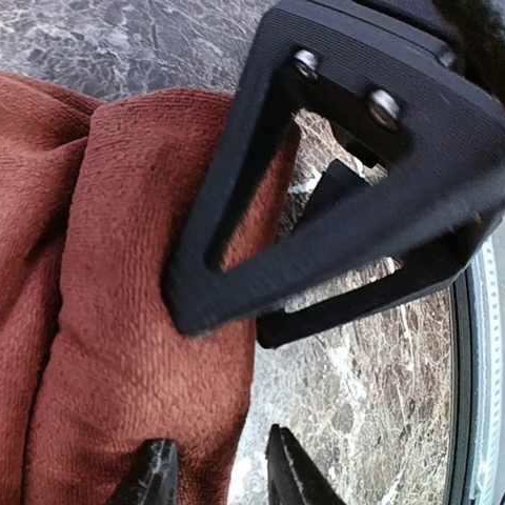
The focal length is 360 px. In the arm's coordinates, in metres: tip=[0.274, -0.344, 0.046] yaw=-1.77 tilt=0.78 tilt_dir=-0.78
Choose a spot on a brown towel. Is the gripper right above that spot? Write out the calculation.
Brown towel: at (38, 360)
Going straight down, the gripper lands at: (221, 445)
Offset right in the picture ≈ -0.049 m
Offset up in the picture ≈ 0.024 m
Picture right, in the arm's axes = (cos(yaw), sin(yaw)) = (cos(-1.77), sin(-1.77)) = (-0.198, -0.980)
Picture up, in the arm's axes = (-sin(yaw), cos(yaw)) = (0.980, -0.198)
Move = offset right × picture right + offset up × picture up = -0.049 × (-0.198, -0.980) + 0.024 × (0.980, -0.198) = (0.033, 0.043) m
Goal = tip + move = (0.274, -0.344) + (0.033, 0.043) = (0.307, -0.301) m
Length of the move = √(0.033² + 0.043²) = 0.054 m
Lined up (within 0.02 m)? 0.054 ≥ 0.02, so no
